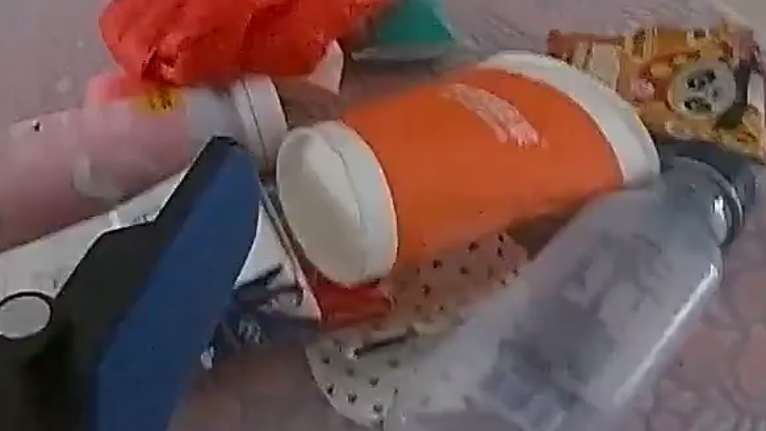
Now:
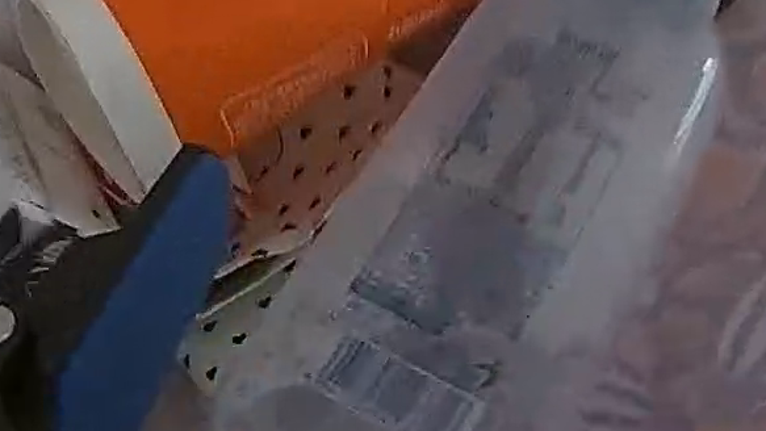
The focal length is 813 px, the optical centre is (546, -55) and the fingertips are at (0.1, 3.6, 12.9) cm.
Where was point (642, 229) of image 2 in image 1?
[652, 362]
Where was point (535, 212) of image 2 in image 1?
[609, 321]
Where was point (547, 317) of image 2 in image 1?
[602, 384]
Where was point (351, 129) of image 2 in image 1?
[471, 269]
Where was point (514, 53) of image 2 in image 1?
[605, 237]
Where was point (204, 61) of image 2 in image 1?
[413, 210]
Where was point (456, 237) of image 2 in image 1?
[564, 326]
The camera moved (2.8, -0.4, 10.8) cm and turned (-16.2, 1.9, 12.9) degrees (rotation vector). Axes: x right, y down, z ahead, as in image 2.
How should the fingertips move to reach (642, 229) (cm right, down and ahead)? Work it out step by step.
Match in image 1: (652, 362)
Lens distortion: too large to triangulate
Depth by eye ≈ 13.0 cm
Right of the camera ≈ 1.6 cm
Down from the camera ≈ 4.8 cm
From the fingertips = (right, down, depth) - fingertips = (1.6, 4.8, 13.0) - (0.1, 3.6, 12.9) = (1.5, 1.2, 0.1) cm
If I closed now, would that point be between the fingertips? maybe
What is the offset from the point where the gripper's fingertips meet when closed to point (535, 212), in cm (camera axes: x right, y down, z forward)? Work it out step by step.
Match in image 1: (609, 321)
Lens distortion: too large to triangulate
Depth by eye ≈ 12.2 cm
Right of the camera ≈ -0.2 cm
Down from the camera ≈ 4.2 cm
From the fingertips = (right, down, depth) - fingertips = (-0.2, 4.2, 12.2) - (0.1, 3.6, 12.9) = (-0.3, 0.6, -0.7) cm
If I closed now, would that point be between the fingertips? yes
